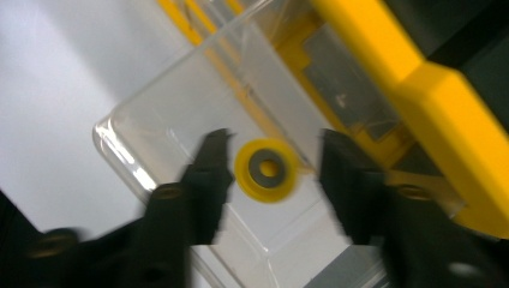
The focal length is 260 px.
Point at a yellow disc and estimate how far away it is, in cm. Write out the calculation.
Position in the image: (268, 160)
Opposite edges: (234, 171), (297, 171)
Size in pixels = 297 - 234 = 63 px
Real size: about 2.1 cm
Distance = focal length * real size / size in pixels = 260 * 2.1 / 63 = 8.7 cm
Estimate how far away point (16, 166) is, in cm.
36.0
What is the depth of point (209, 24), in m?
0.275
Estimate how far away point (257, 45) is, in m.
0.116
